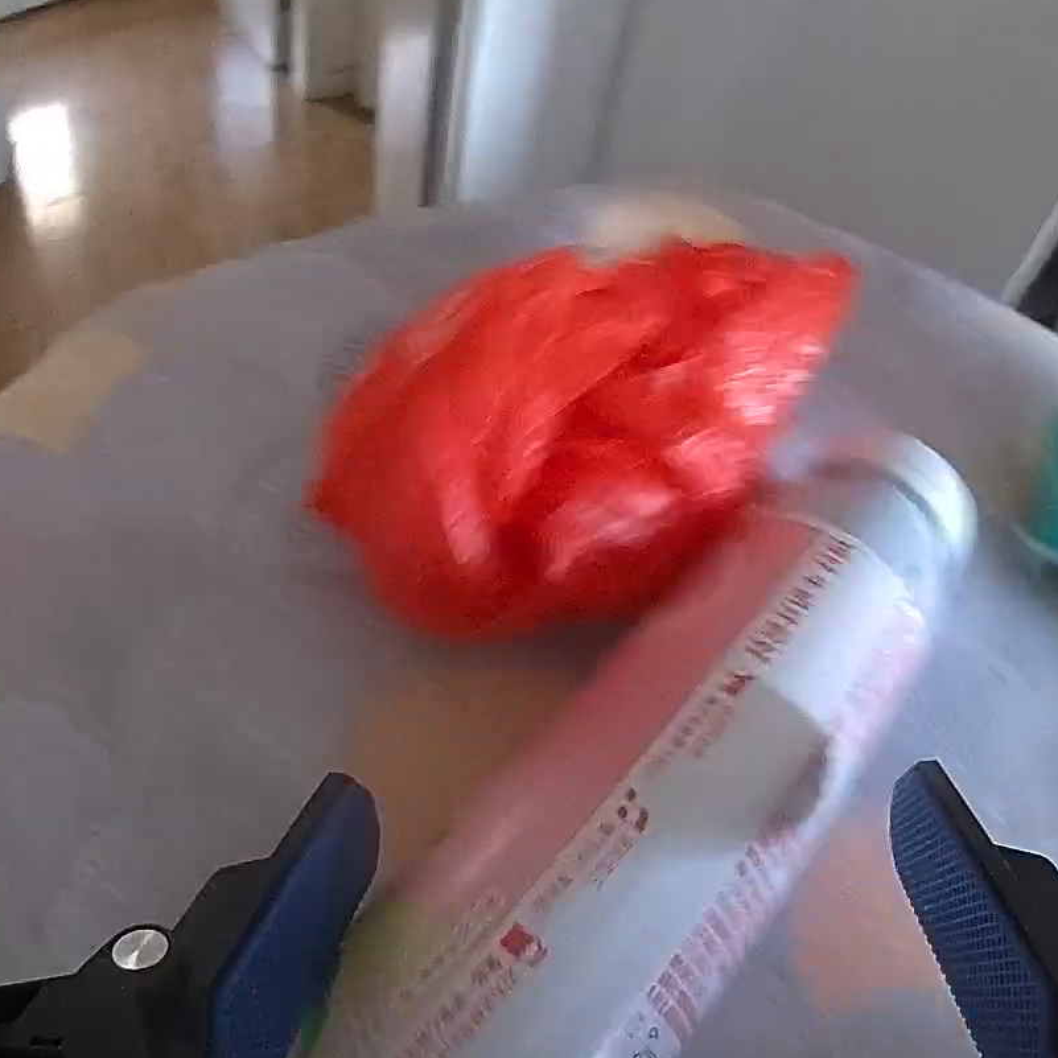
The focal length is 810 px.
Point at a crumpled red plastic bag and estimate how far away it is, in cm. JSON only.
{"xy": [575, 436], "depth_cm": 14.8}
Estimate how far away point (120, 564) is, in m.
0.162
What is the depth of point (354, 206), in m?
1.492
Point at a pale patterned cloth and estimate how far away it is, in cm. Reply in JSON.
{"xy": [45, 622], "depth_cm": 14.9}
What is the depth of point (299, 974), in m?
0.081
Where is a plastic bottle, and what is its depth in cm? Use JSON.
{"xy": [639, 822], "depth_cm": 11.0}
